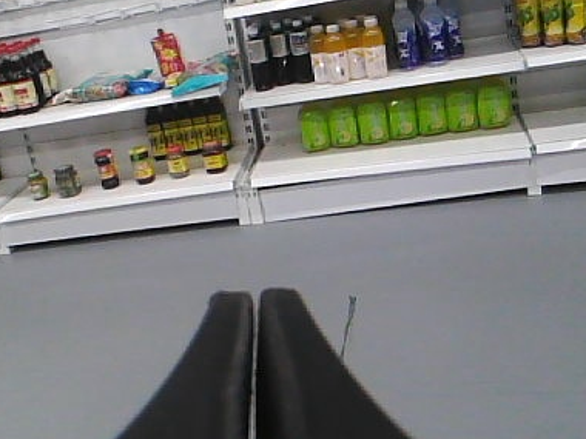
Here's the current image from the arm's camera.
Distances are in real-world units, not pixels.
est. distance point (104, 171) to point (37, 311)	0.58 m
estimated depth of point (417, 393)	1.61 m
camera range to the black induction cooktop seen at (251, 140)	Not in the image
